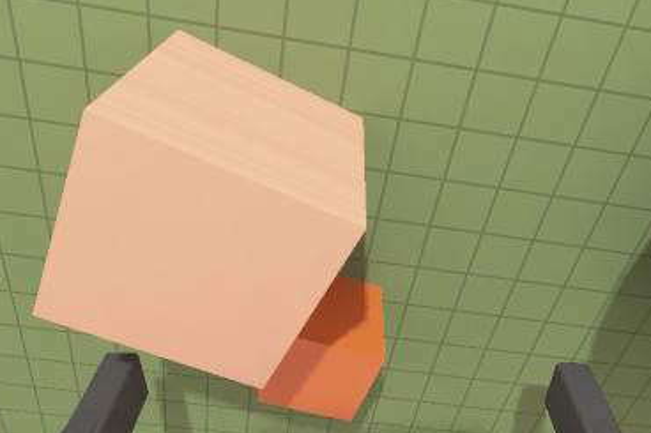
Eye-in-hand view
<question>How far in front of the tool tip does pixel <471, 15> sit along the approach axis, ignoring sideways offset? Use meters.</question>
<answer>0.018 m</answer>
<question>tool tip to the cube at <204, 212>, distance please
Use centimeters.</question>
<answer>7.1 cm</answer>
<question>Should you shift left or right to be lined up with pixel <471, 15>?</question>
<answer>right</answer>
